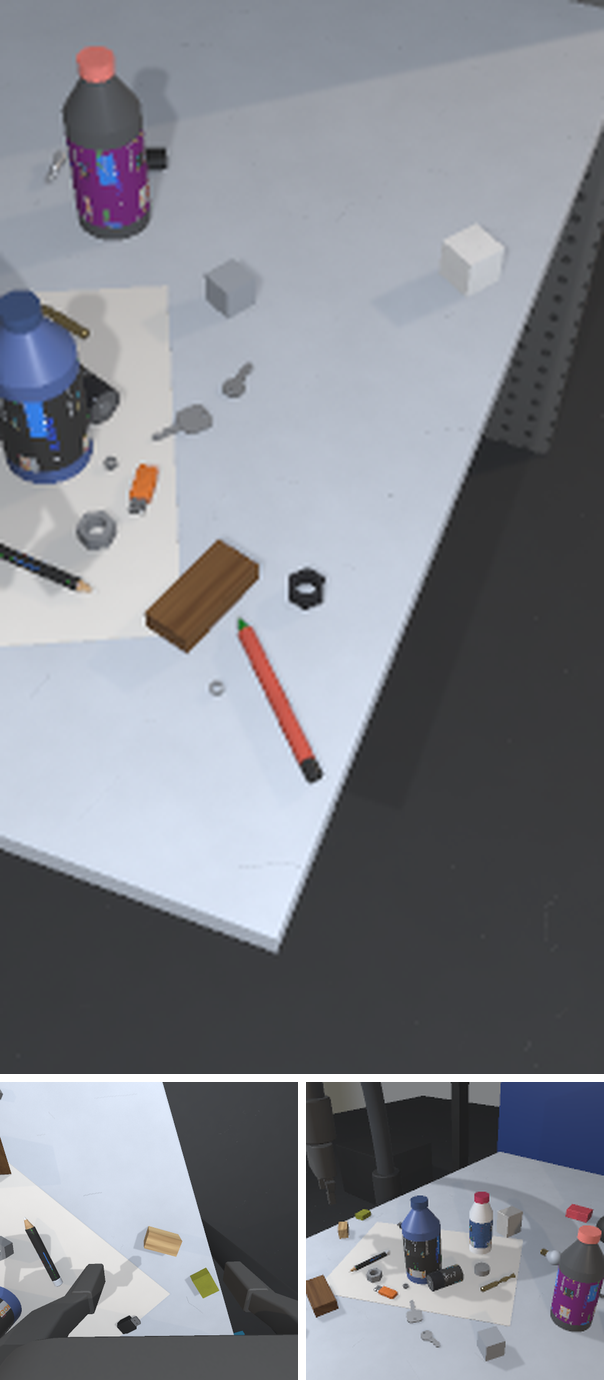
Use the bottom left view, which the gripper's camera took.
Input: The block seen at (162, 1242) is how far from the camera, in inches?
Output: ~8 in
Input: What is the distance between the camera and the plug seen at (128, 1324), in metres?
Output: ~0.24 m
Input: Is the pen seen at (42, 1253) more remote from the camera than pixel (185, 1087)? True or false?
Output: false
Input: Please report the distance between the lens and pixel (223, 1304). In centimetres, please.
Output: ~25 cm
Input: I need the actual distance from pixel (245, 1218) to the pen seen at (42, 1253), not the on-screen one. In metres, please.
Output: ~1.02 m
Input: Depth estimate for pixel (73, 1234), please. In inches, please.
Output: ~8 in
